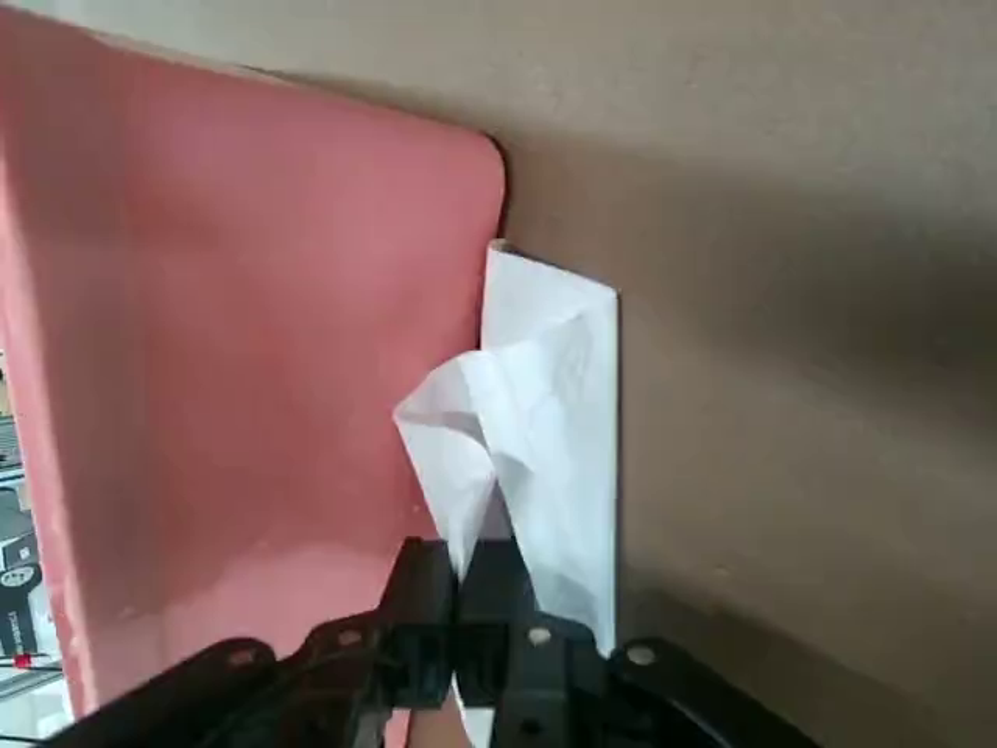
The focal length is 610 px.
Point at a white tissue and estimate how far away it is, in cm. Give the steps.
Position in the image: (514, 416)
Endpoints: (406, 447), (615, 450)
Apparent span = √((615 - 406)² + (450 - 447)²) = 209 px
Real span ≈ 5.5 cm
Depth = focal length · real span / apparent span = 610 · 5.5 / 209 = 16.1 cm
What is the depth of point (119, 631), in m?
0.124
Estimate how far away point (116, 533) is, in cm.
11.5
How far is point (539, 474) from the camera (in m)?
0.154
